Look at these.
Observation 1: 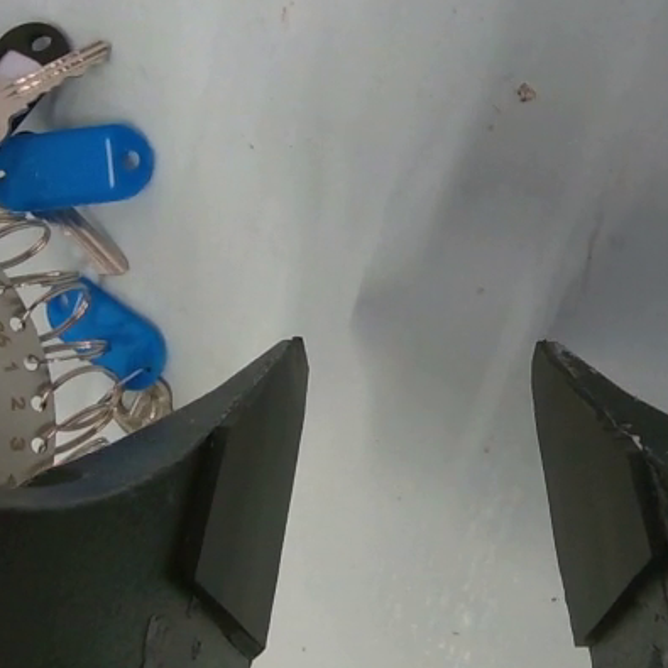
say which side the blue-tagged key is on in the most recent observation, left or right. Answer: left
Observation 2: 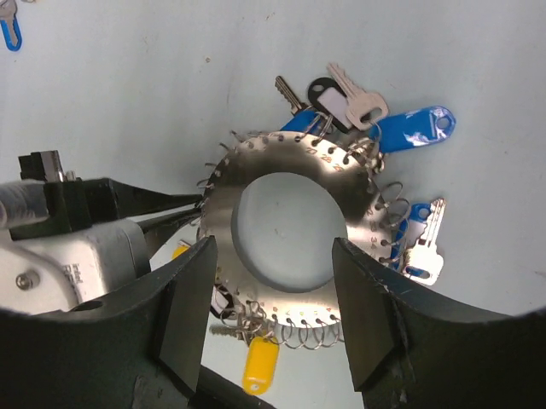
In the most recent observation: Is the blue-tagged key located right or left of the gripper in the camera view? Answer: right
